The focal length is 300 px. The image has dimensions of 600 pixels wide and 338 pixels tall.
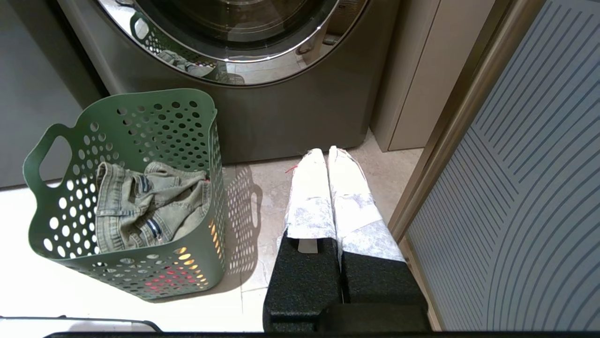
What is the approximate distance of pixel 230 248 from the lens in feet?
2.491

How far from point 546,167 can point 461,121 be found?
96 millimetres

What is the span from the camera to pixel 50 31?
596 mm

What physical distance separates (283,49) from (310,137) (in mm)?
295

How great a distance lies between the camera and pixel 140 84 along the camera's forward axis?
686 mm

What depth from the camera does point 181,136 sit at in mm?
750

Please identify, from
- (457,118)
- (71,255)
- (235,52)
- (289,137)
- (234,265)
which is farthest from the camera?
(289,137)

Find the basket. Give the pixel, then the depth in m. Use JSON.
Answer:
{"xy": [155, 122], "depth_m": 0.710}

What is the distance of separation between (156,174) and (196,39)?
0.358 m

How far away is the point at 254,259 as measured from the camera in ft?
2.427

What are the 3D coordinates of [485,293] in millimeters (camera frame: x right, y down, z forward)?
(268, 178, 433)

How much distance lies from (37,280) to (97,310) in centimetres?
17.9

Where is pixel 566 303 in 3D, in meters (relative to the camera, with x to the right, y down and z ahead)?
(0.276, 0.138, 0.309)

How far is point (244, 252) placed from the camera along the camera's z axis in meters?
0.752

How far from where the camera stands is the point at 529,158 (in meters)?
0.332

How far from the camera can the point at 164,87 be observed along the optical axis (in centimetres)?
69.9

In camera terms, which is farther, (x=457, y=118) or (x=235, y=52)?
(x=235, y=52)

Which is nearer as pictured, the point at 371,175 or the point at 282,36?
the point at 282,36
